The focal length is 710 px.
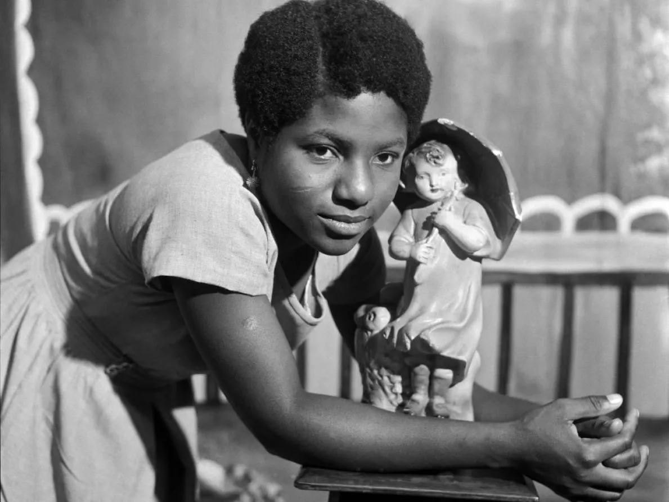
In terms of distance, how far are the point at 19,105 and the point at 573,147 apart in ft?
4.37

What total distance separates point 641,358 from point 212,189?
146cm

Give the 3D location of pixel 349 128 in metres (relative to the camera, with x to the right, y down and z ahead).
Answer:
(0.02, -0.12, 0.73)

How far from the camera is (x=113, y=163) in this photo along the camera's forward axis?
1750mm

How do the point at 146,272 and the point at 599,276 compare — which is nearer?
the point at 146,272

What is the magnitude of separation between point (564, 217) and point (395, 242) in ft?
3.40

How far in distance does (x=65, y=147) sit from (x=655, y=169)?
1.44m

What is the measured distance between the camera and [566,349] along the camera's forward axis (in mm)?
1842

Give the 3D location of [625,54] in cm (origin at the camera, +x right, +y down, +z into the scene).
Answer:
(69, -46, 169)

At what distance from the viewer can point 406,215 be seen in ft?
2.91

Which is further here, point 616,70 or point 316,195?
point 616,70

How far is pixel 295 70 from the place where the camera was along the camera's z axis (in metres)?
0.72

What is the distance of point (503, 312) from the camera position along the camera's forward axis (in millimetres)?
1847

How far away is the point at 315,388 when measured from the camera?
190 cm

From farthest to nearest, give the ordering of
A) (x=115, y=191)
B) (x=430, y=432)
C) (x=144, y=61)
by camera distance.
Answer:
(x=144, y=61) → (x=115, y=191) → (x=430, y=432)

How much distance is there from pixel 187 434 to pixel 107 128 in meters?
0.93

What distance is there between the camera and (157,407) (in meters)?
1.02

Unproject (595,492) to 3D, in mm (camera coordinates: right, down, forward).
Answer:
(265, 246, 728)

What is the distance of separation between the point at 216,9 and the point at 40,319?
100 cm

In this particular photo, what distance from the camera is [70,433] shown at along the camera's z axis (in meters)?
0.90

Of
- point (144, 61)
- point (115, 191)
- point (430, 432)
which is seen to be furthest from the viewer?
point (144, 61)

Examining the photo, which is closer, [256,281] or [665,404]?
[256,281]

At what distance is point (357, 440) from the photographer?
72cm
